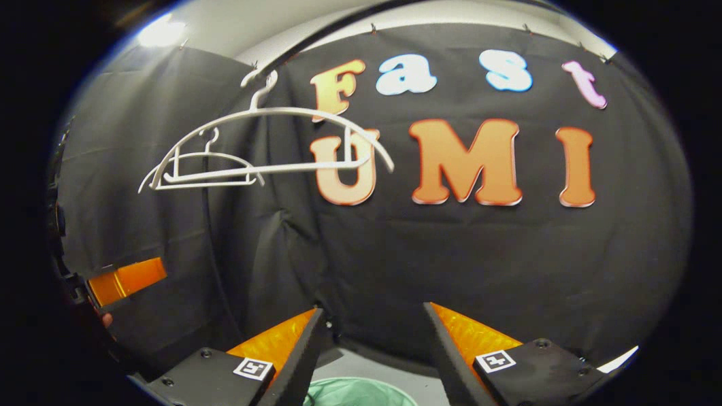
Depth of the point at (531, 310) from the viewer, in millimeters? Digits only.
513
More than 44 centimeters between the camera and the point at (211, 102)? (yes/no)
Yes.
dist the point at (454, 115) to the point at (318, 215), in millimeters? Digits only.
776
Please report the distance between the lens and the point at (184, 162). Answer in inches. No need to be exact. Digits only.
28
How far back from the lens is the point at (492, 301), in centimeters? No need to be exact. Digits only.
60
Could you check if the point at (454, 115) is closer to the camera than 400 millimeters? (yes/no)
No.
